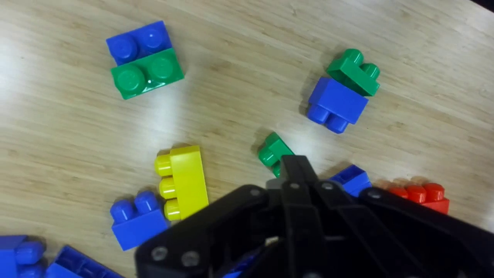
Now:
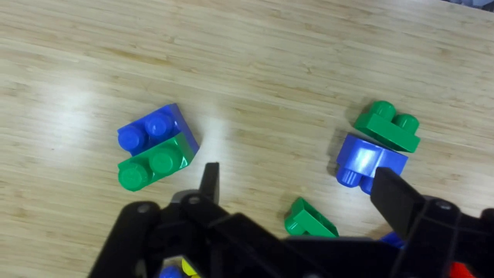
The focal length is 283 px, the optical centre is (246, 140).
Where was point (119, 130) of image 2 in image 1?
[108, 40]
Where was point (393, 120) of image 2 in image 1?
[360, 66]
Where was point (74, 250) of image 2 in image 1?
[41, 171]
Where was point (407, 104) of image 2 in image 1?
[371, 57]
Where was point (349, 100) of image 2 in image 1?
[325, 46]
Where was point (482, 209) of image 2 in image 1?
[415, 154]
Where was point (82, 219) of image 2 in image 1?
[52, 137]
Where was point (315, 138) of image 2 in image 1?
[293, 78]
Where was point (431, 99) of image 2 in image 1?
[390, 55]
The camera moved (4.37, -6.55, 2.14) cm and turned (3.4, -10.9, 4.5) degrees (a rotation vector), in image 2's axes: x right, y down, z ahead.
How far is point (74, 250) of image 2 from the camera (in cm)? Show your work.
Match in image 1: (41, 171)
Lens distortion: small
With the camera's turn undone = (41, 171) rotated by (-3.4, 10.9, -4.5) degrees = (116, 196)
Disparity in y = 196 - 250 = -54 px
Pixels from centre = 196 - 140 = 56 px
Depth = (focal length * move down - pixels from centre * move ahead) / disparity = (283 * (-6.55) - 56 * 2.14) / (-54) = (-1853.65 - 119.84) / (-54) = -1973.49 / (-54) = 36.5 cm
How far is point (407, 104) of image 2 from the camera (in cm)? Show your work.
Match in image 1: (371, 57)
Lens distortion: small
With the camera's turn undone = (371, 57) rotated by (-3.4, 10.9, -4.5) degrees = (432, 54)
Disparity in y = 54 - 104 = -50 px
Pixels from centre = 54 - 140 = -86 px
Depth = (focal length * move down - pixels from centre * move ahead) / disparity = (283 * (-6.55) - (-86) * 2.14) / (-50) = (-1853.65 - (-184.04)) / (-50) = -1669.61 / (-50) = 33.4 cm
